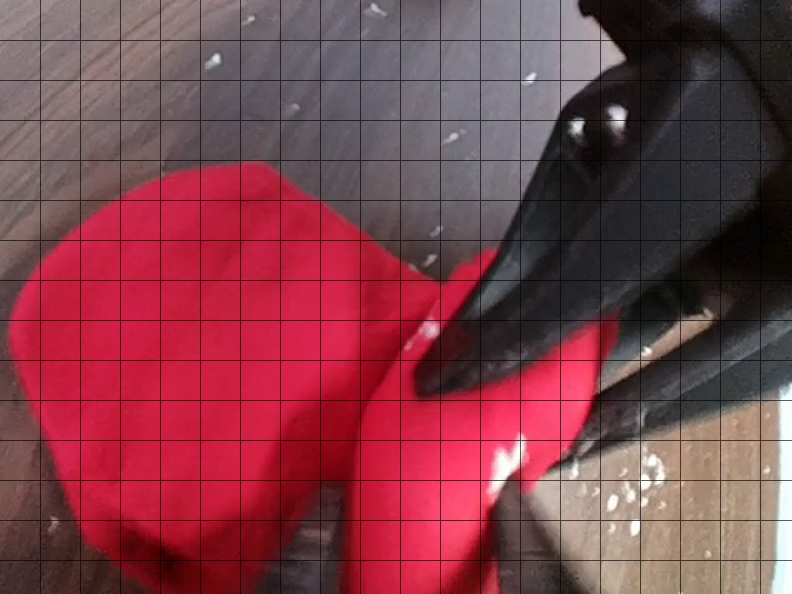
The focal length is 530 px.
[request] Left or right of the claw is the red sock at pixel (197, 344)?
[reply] Left
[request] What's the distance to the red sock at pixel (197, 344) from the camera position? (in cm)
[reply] 8.9 cm
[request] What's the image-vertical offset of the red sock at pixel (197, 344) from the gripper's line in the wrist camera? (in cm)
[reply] Up 3.1 cm
